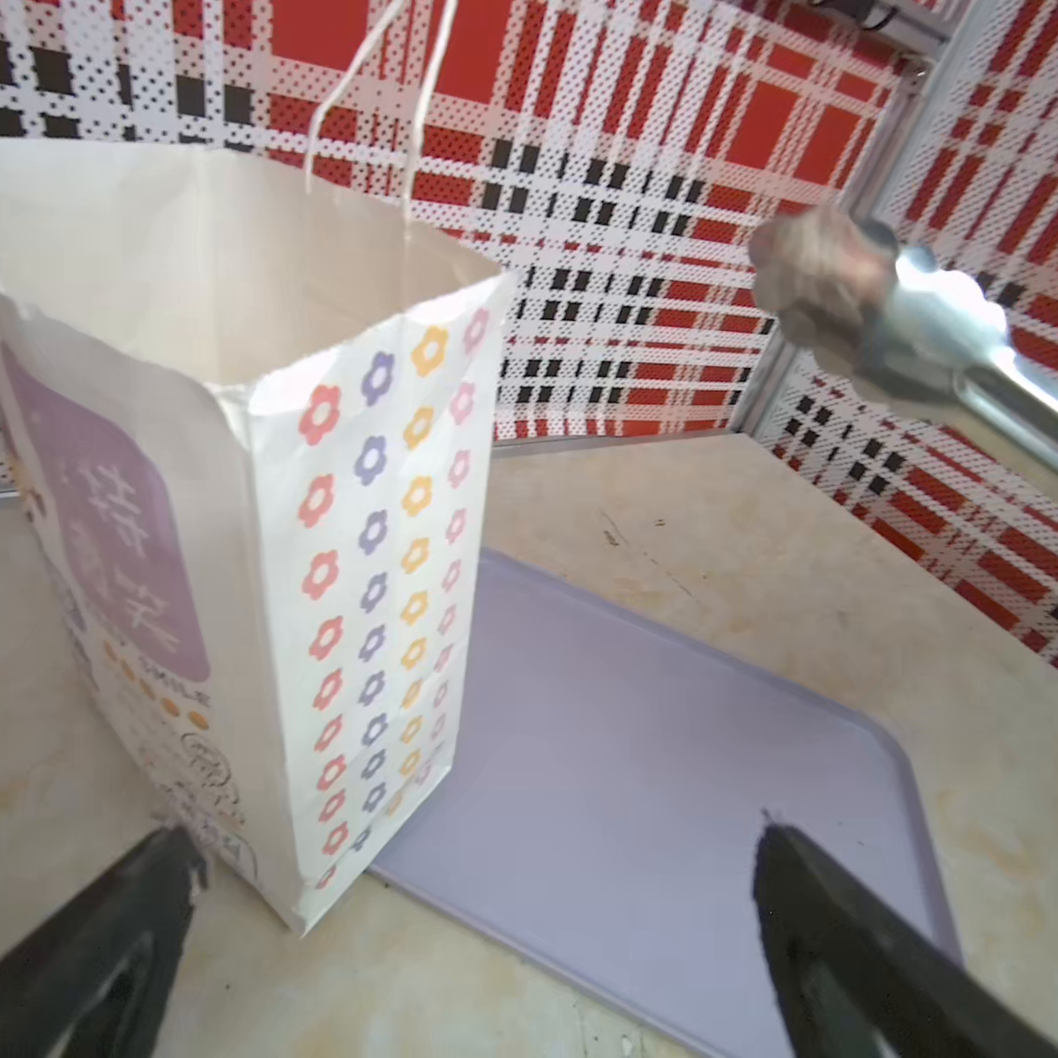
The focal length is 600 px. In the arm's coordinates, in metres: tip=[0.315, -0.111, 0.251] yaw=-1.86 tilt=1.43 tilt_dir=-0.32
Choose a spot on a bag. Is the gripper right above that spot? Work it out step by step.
Bag: pixel (240, 443)
Spot straight below the gripper: below the picture
Error right in the picture ≈ -0.053 m
Error up in the picture ≈ 0.062 m
Picture right, in the arm's axes = (cos(yaw), sin(yaw)) = (cos(-1.86), sin(-1.86)) = (-0.285, -0.958)
Picture up, in the arm's axes = (-sin(yaw), cos(yaw)) = (0.958, -0.285)
Move = error right × picture right + error up × picture up = -0.053 × (-0.285, -0.958) + 0.062 × (0.958, -0.285) = (0.075, 0.033) m
Goal = tip + move = (0.315, -0.111) + (0.075, 0.033) = (0.390, -0.078) m
Distance to move = √(0.075² + 0.033²) = 0.082 m
Lined up (within 0.02 m)? 0.082 ≥ 0.02, so no
